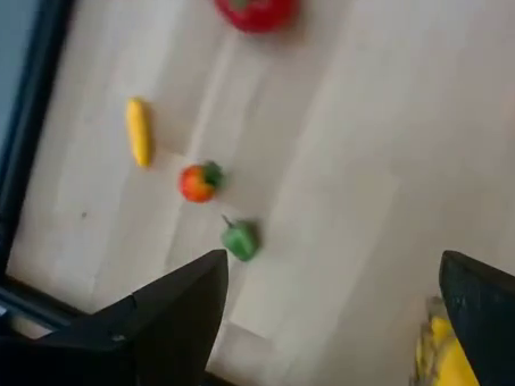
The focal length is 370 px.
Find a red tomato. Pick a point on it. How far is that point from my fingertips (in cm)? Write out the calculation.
Where the fingertips would meet: at (338, 266), depth ≈ 11.0 cm
Red tomato: at (259, 11), depth ≈ 26.5 cm
Forward = object depth - fingertip depth = 26.5 - 11.0 = 15.5 cm
Right of the fingertips ≈ -4.3 cm
Down from the fingertips ≈ -15.7 cm
Total distance = √(forward² + right² + down²) = √(15.5² + (-4.3)² + (-15.7)²) = 22.5 cm
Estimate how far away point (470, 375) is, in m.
0.274
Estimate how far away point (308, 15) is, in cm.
30.8
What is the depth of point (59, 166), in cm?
36.1
